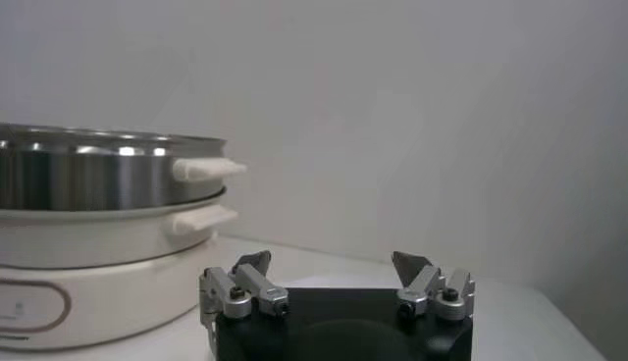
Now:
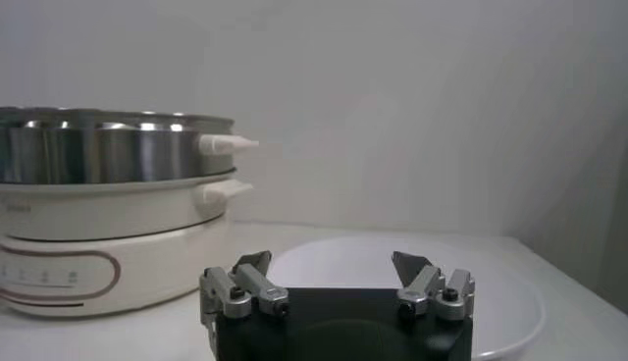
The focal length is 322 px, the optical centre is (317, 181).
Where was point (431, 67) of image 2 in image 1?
[458, 88]
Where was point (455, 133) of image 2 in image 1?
[482, 165]
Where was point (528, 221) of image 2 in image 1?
[563, 273]
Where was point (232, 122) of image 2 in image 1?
[224, 142]
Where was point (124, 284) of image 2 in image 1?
[74, 320]
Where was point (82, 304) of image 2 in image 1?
[27, 338]
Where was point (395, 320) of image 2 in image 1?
on the gripper
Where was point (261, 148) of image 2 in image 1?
[268, 164]
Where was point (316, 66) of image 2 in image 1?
[331, 80]
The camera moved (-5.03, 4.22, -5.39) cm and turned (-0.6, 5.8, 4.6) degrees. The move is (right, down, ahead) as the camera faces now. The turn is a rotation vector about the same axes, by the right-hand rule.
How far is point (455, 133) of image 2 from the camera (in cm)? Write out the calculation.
Match in image 1: (482, 165)
Lens distortion: small
With the camera's turn undone = (482, 165) rotated by (0.6, -5.8, -4.6) degrees = (441, 151)
Disparity in y = 151 - 133 = 18 px
Pixels from centre = 151 - 181 = -30 px
Depth = (focal length * move down - pixels from centre * move ahead) / disparity = (322 * 4.22 - (-30) * (-5.39)) / 18 = (1358.84 - 161.7) / 18 = 1197.14 / 18 = 66.5 cm
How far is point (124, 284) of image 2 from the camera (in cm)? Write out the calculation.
Match in image 1: (74, 320)
Lens distortion: small
With the camera's turn undone = (74, 320) rotated by (0.6, -5.8, -4.6) degrees = (33, 350)
Disparity in x = 33 - 124 = -91 px
Pixels from centre = 33 - 317 = -284 px
Depth = (focal length * move right - pixels from centre * move ahead) / disparity = (322 * (-5.03) - (-284) * (-5.39)) / (-91) = (-1619.66 - 1530.76) / (-91) = -3150.42 / (-91) = 34.6 cm
